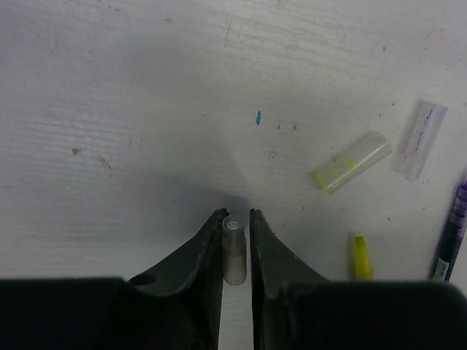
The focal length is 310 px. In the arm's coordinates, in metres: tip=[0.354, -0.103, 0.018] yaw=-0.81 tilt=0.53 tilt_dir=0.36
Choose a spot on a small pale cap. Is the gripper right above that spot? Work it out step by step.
Small pale cap: pixel (233, 255)
Spot straight below the gripper: (240, 205)
Gap right in the image: about -0.008 m
Gap up in the image: about -0.008 m
Image right, in the arm's axes = (cos(yaw), sin(yaw)) = (cos(-0.81), sin(-0.81)) = (0.689, -0.724)
Image up, in the arm's axes = (-sin(yaw), cos(yaw)) = (0.724, 0.689)
Move = gap right * image right + gap up * image up = -0.008 * (0.689, -0.724) + (-0.008) * (0.724, 0.689) = (-0.011, 0.000) m
New position = tip + move = (0.354, -0.103) + (-0.011, 0.000) = (0.343, -0.103) m
Distance to move = sqrt((-0.011)^2 + 0.000^2) = 0.011 m
Lined up (within 0.02 m)? 0.011 < 0.02, so yes
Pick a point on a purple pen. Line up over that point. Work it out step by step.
Purple pen: pixel (456, 222)
Spot straight below the gripper: (240, 205)
Gap right in the image: about 0.134 m
Gap up in the image: about -0.025 m
Image right, in the arm's axes = (cos(yaw), sin(yaw)) = (cos(-0.81), sin(-0.81)) = (0.689, -0.724)
Image up, in the arm's axes = (-sin(yaw), cos(yaw)) = (0.724, 0.689)
Move = gap right * image right + gap up * image up = 0.134 * (0.689, -0.724) + (-0.025) * (0.724, 0.689) = (0.074, -0.114) m
New position = tip + move = (0.354, -0.103) + (0.074, -0.114) = (0.428, -0.217) m
Distance to move = sqrt(0.074^2 + (-0.114)^2) = 0.136 m
Lined up before moving (within 0.02 m)? 0.136 >= 0.02, so no
